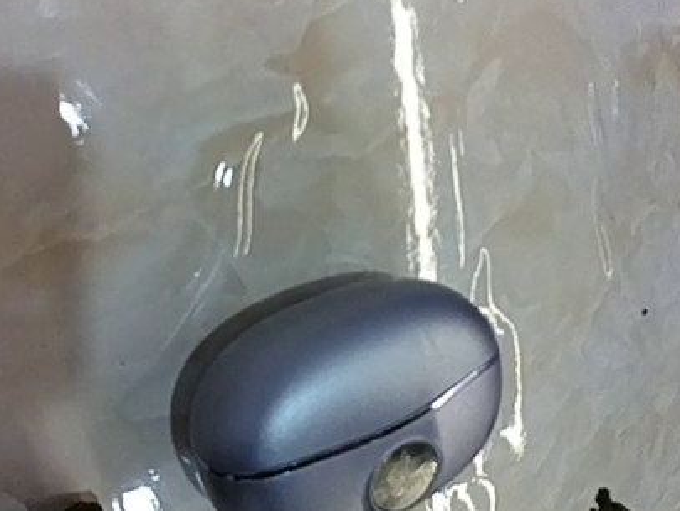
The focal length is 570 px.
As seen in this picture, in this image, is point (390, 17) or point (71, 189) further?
point (390, 17)

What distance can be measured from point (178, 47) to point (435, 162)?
0.061 meters

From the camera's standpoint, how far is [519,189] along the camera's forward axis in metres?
0.141

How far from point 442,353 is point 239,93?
0.059 metres

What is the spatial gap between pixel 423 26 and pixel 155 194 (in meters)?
0.068

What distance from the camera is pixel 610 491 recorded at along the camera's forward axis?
0.648 feet

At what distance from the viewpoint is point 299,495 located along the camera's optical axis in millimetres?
88

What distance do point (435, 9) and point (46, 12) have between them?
0.268ft

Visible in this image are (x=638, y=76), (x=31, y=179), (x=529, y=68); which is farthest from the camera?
(x=638, y=76)

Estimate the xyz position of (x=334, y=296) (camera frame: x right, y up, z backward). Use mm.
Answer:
(-1, -7, -99)

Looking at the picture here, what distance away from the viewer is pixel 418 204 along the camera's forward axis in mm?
124

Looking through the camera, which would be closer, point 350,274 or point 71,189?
point 71,189

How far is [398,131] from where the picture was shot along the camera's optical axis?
4.68 inches

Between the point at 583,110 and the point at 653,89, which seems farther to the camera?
the point at 653,89

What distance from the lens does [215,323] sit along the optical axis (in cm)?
10.4

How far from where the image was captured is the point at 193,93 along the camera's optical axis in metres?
0.095

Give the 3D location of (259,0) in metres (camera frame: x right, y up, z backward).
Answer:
(-0.015, 0.047, -0.099)

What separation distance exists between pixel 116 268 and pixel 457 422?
0.222 ft

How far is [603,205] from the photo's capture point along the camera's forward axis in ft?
0.532

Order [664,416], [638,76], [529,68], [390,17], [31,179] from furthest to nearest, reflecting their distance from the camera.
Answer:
1. [664,416]
2. [638,76]
3. [529,68]
4. [390,17]
5. [31,179]

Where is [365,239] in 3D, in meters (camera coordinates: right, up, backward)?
(0.005, 0.003, -0.119)

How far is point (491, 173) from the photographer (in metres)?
0.135

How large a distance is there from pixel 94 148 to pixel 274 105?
0.034 metres
